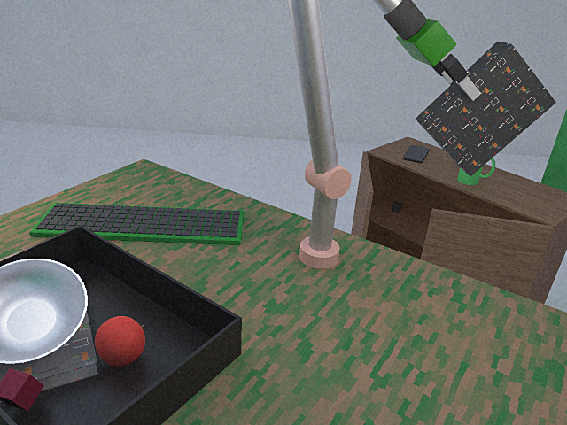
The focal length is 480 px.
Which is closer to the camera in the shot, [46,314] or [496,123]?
[46,314]

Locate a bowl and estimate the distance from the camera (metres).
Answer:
[38, 308], 0.740 metres

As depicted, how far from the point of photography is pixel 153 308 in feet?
2.711

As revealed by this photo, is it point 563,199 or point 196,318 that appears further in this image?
point 563,199

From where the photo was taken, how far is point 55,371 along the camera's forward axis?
66.9 centimetres

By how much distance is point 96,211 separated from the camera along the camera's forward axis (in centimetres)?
107.4

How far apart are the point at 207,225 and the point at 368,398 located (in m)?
0.517

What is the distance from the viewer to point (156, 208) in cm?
110.1

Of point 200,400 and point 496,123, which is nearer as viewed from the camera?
point 200,400

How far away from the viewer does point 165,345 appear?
2.471ft

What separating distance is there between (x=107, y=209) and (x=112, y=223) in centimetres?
6.6

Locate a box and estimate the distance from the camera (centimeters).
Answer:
(489,112), 99.8 centimeters

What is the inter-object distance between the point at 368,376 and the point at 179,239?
1.584 feet

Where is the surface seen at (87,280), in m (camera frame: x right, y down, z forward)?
(-0.359, 0.124, 0.883)

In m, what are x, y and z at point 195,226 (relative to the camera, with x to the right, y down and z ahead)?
(-0.190, 0.030, 1.042)

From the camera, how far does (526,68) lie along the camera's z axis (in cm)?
96.5

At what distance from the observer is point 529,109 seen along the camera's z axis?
100.1cm

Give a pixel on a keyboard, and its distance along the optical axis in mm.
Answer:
(144,223), 1041 mm

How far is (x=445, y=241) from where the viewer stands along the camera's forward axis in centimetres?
142.0

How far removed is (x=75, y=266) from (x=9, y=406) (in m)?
0.319

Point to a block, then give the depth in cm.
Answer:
(19, 389), 60.5 cm
